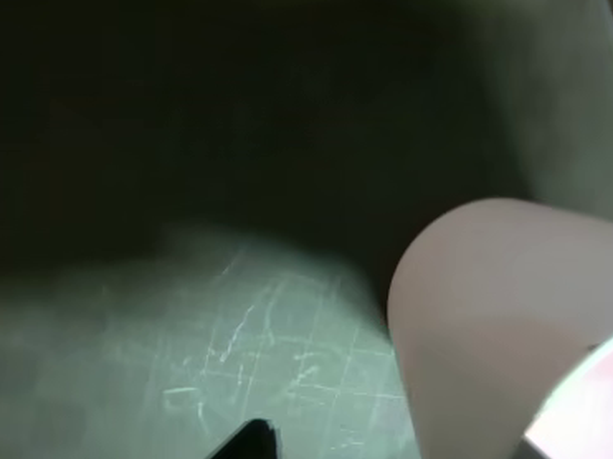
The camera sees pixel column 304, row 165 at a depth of 5 inches.
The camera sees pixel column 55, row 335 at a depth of 5 inches.
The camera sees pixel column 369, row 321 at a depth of 6 inches.
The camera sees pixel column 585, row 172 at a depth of 6 inches.
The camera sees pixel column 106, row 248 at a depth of 5 inches.
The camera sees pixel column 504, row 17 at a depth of 5 inches.
